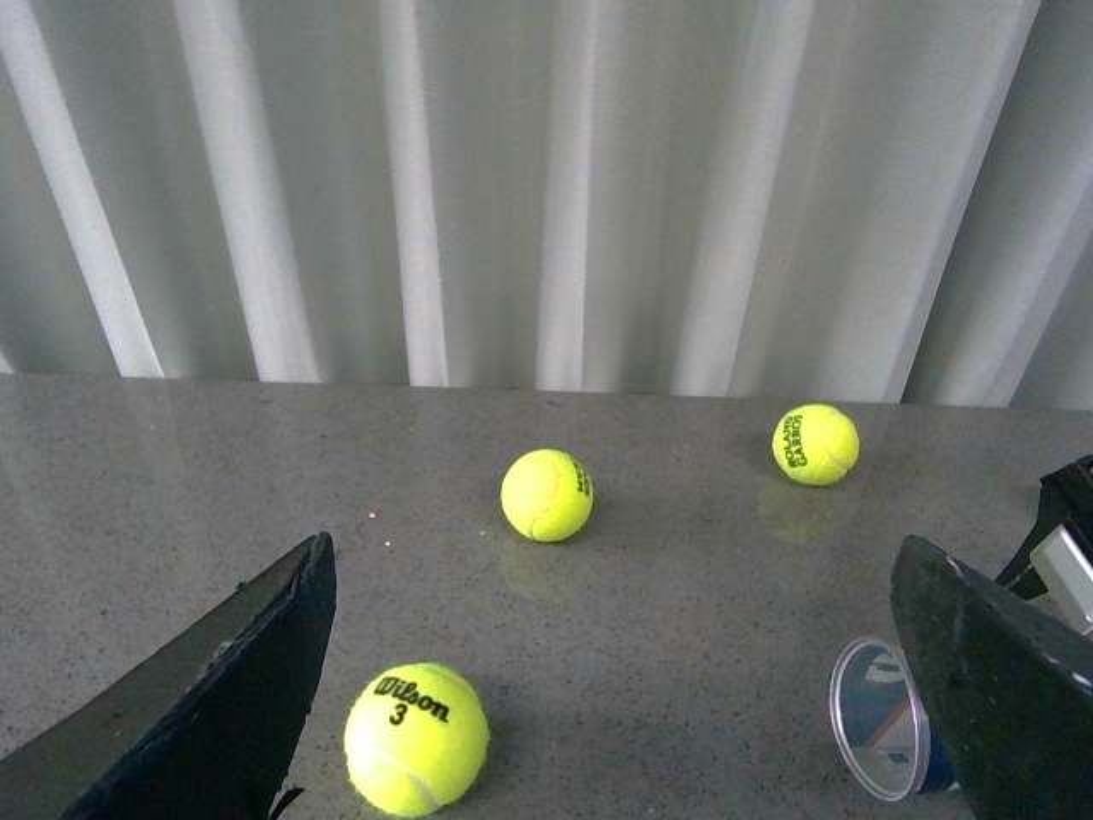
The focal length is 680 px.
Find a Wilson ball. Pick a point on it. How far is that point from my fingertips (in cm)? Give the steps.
Where the fingertips would meet: at (605, 563), depth ≈ 10.2 cm
Wilson ball: at (417, 738), depth ≈ 31.0 cm
Forward = object depth − fingertip depth = 31.0 − 10.2 = 20.8 cm
Right of the fingertips ≈ -6.8 cm
Down from the fingertips ≈ 12.4 cm
Straight-line distance = √(forward² + right² + down²) = √(20.8² + (-6.8)² + 12.4²) = 25.2 cm
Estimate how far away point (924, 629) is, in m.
0.09
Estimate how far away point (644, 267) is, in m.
0.66
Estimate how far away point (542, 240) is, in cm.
63.6
